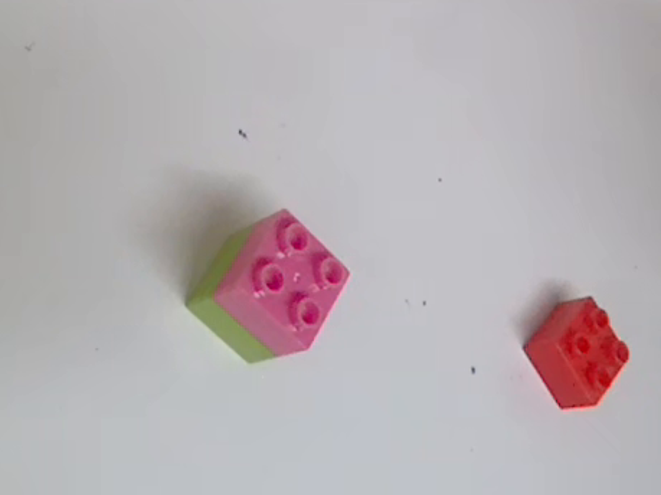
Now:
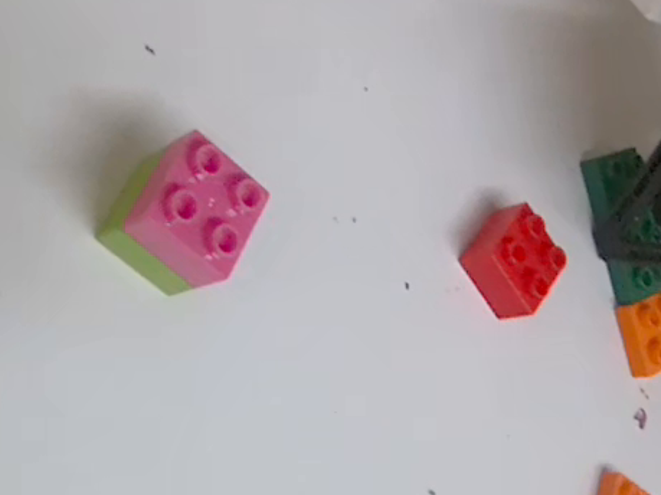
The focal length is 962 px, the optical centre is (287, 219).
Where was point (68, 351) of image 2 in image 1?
[155, 409]
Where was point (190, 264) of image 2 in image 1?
[274, 333]
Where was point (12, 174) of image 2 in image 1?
[114, 241]
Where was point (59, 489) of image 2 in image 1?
out of view
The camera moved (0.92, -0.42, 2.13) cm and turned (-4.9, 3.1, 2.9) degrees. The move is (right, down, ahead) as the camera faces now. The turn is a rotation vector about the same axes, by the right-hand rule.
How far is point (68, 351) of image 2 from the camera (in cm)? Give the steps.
Match in image 1: (155, 409)
Lens distortion: small, but non-square pixels can throw off triangulation
Estimated depth ≈ 29.3 cm
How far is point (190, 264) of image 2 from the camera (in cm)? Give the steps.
Match in image 1: (274, 333)
Lens distortion: small, but non-square pixels can throw off triangulation
Estimated depth ≈ 28.7 cm
